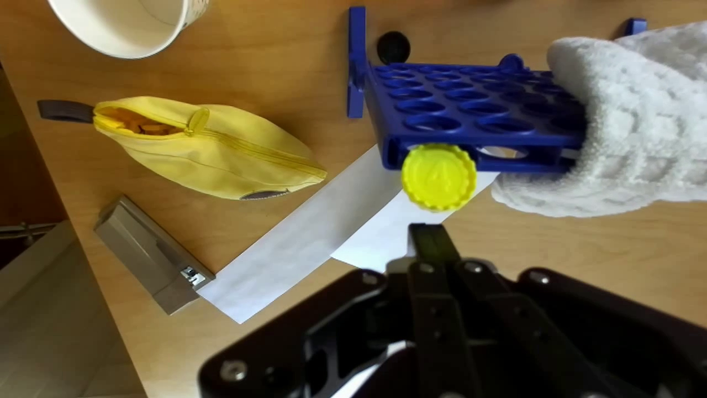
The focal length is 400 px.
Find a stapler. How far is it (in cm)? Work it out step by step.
Pixel: (152, 251)
Opposite edges: (101, 213), (195, 299)
Span in pixels = sqrt((195 - 101)^2 + (299 - 213)^2) = 127 px
Real span: about 13.4 cm
Depth = focal length * real span / span in pixels = 400 * 13.4 / 127 = 42.2 cm
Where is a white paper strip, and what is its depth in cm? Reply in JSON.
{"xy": [309, 237], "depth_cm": 47.2}
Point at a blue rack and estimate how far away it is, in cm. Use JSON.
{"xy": [469, 122], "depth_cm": 19.5}
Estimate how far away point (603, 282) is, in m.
0.528
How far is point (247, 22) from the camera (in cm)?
36.8
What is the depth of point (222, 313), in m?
0.523
